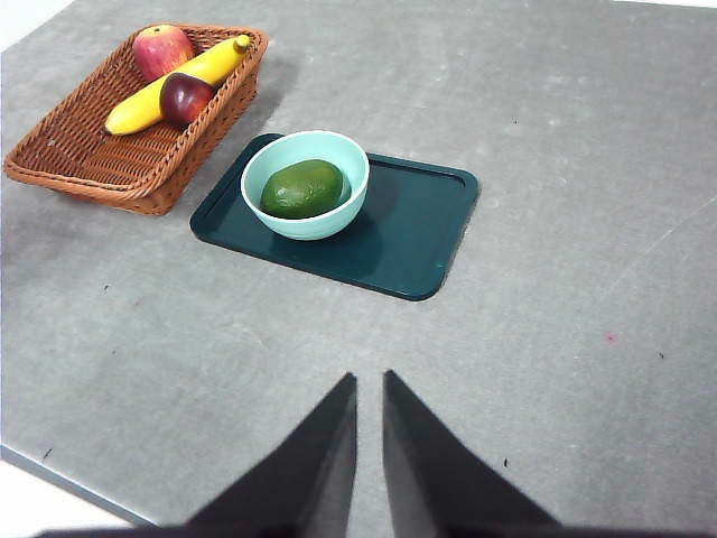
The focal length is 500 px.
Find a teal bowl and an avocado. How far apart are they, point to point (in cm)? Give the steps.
Teal bowl: at (329, 146), depth ≈ 49.3 cm
Avocado: at (305, 189), depth ≈ 46.3 cm
Gap across the image ≈ 5.1 cm
Depth gap = 49.3 − 46.3 = 3.0 cm
Distance = √(gap across the image² + depth gap²) = √(5.1² + 3.0²) = 5.9 cm
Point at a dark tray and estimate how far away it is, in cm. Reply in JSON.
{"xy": [394, 251], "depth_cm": 47.8}
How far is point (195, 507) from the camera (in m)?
0.36
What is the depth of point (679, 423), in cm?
35.9
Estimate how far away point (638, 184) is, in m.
0.50
